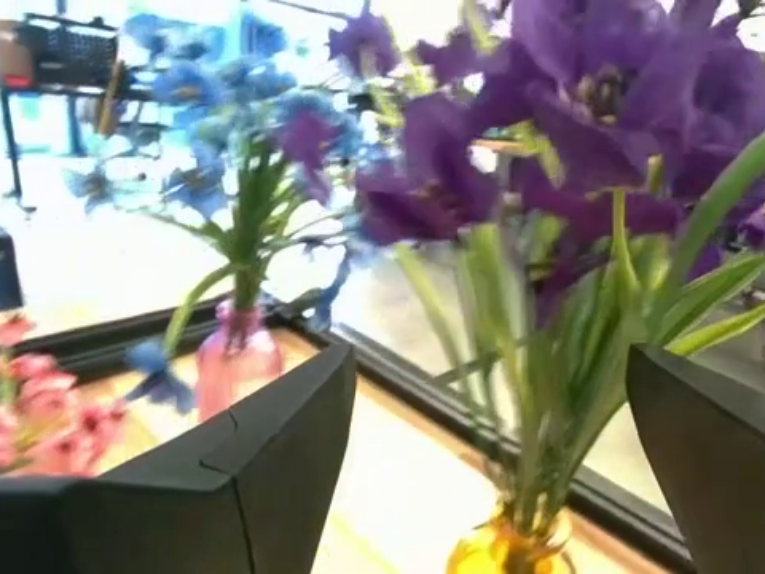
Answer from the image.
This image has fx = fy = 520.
Prompt: True or false: from the camera, it is false that the pink vase at [239, 359] is right of the yellow vase at [494, 550]?
Response: True

Prompt: Which way does the pink vase at [239, 359] slide in the picture if it's pulled away from the yellow vase at [494, 550], right or left?
Response: Left

Prompt: Would a student be correct in claiming the camera is closer to the pink vase at [239, 359] than to the yellow vase at [494, 550]?
Response: No

